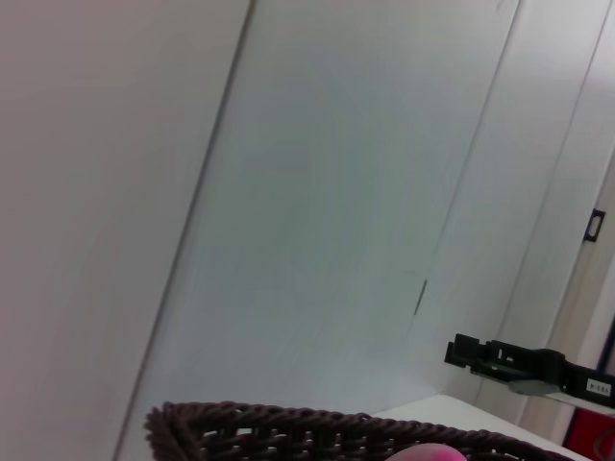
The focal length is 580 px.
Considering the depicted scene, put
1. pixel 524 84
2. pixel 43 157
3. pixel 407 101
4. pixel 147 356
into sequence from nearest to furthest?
pixel 43 157, pixel 147 356, pixel 407 101, pixel 524 84

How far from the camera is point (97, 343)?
355 mm

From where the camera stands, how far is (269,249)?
1.494 feet

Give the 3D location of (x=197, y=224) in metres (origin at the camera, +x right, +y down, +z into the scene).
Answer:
(-0.069, -0.006, 0.390)

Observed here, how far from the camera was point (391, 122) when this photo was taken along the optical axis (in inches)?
21.34

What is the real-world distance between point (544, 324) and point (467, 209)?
56.6 cm

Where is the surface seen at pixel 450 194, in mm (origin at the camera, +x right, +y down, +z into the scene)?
(174, -45, 686)

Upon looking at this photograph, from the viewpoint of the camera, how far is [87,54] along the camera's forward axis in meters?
0.30

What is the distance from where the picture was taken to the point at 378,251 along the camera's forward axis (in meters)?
0.59

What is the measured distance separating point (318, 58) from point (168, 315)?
0.22 m

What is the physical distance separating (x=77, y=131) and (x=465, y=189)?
0.52m

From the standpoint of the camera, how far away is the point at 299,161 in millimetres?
454

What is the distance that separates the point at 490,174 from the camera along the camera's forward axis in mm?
767

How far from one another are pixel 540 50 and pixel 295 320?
523 millimetres

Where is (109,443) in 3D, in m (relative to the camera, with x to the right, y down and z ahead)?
(-0.125, 0.138, 0.386)

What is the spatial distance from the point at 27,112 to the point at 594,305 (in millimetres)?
1546

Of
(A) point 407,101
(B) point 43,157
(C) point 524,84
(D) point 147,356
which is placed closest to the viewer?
(B) point 43,157

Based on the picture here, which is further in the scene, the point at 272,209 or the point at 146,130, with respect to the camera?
the point at 272,209

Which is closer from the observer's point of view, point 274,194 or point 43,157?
point 43,157

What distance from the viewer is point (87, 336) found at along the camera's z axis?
34.8 centimetres

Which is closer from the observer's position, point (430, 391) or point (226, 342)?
point (226, 342)

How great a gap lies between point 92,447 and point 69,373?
2.45 inches

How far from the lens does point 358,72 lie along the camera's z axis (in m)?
0.48
